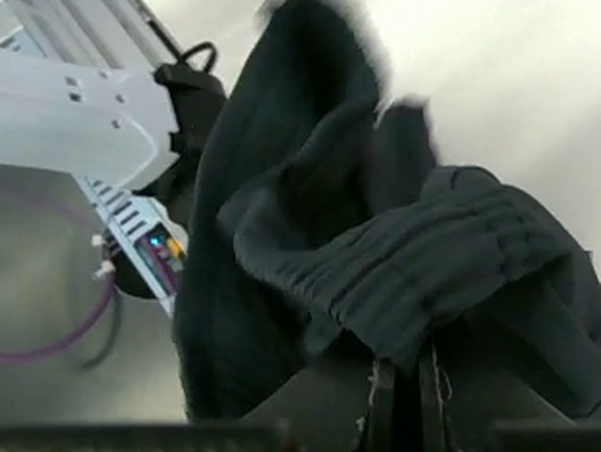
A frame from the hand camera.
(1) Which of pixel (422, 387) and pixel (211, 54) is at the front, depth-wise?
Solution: Pixel (422, 387)
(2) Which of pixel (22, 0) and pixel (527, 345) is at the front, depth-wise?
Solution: Pixel (527, 345)
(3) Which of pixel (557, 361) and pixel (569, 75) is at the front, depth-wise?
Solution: Pixel (557, 361)
